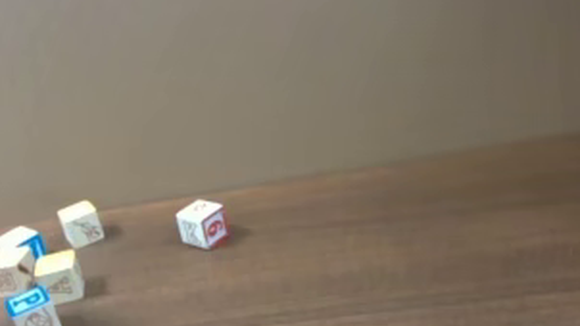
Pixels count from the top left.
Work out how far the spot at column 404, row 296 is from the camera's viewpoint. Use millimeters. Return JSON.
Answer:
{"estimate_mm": 424}
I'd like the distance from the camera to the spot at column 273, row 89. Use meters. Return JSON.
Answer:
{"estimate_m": 0.602}
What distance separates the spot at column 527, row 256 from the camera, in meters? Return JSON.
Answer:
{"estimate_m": 0.447}
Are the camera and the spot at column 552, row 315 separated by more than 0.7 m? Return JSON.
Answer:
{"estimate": false}
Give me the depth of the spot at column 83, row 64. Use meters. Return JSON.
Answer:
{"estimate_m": 0.580}
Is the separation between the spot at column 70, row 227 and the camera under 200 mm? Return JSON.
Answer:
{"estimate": false}
